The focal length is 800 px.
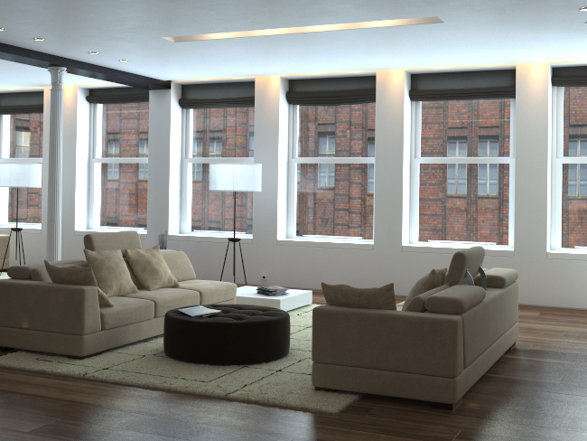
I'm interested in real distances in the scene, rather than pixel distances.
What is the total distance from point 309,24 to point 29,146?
771 centimetres

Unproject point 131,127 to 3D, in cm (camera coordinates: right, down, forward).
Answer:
(-262, -150, 1288)

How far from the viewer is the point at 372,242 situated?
11200 millimetres

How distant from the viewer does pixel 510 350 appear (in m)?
7.21

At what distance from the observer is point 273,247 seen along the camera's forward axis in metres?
11.5

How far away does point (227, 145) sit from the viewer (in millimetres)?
12155

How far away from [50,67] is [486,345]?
21.8 ft

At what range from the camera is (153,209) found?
12.3 metres

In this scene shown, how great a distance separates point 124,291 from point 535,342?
12.7ft

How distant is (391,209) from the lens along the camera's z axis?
10.7 metres

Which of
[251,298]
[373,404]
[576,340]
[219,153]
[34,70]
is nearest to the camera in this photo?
[373,404]

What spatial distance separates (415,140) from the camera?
10935mm

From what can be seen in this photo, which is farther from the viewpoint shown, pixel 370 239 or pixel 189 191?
pixel 189 191

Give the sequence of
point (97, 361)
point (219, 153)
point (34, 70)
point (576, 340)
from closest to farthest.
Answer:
point (97, 361)
point (576, 340)
point (34, 70)
point (219, 153)

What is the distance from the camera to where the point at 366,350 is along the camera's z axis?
539 centimetres

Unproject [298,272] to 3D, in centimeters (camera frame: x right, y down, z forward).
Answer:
(7, 73, 1132)

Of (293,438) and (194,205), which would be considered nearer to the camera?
(293,438)

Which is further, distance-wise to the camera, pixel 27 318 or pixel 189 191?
pixel 189 191

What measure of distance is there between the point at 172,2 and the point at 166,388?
129 inches

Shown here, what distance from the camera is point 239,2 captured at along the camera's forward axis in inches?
267

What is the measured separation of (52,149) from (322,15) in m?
4.42

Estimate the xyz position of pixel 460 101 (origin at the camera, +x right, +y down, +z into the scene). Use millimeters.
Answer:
(2232, -1592, 10677)

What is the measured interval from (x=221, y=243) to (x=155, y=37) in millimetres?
4080
